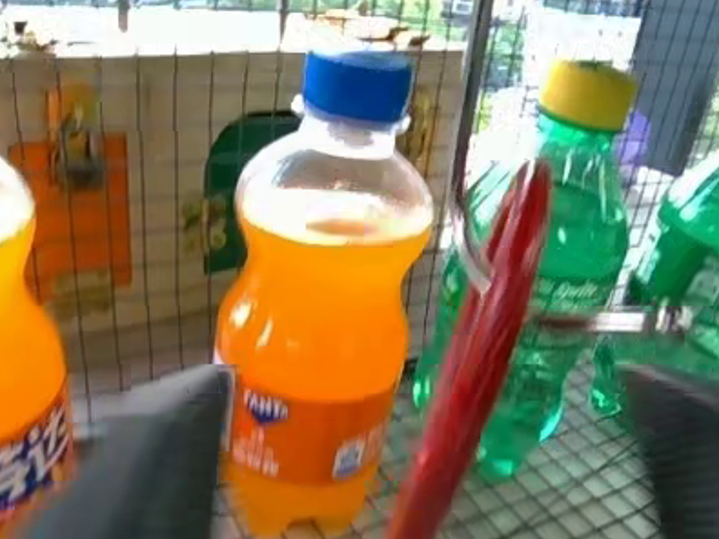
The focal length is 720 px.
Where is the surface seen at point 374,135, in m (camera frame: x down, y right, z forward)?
(-0.037, 0.004, 0.206)

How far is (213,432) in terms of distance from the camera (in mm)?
94

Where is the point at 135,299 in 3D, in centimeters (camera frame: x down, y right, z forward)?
(1.5, -10.9, 35.1)

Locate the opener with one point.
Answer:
[454,414]

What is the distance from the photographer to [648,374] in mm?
95

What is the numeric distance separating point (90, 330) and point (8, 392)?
0.533 ft

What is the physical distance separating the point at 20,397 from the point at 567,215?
17.6 centimetres

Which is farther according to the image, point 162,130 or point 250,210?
point 162,130

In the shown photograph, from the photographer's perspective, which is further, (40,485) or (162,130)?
(162,130)

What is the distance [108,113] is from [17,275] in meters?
0.142

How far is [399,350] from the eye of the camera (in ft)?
0.768

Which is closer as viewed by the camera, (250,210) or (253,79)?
(250,210)

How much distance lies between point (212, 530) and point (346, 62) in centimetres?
13.6

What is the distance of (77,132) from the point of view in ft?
1.007

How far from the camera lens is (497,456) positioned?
29.0 cm

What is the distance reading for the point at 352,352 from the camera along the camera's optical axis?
0.705 feet

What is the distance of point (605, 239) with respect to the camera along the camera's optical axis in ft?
0.803

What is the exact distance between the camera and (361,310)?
213mm
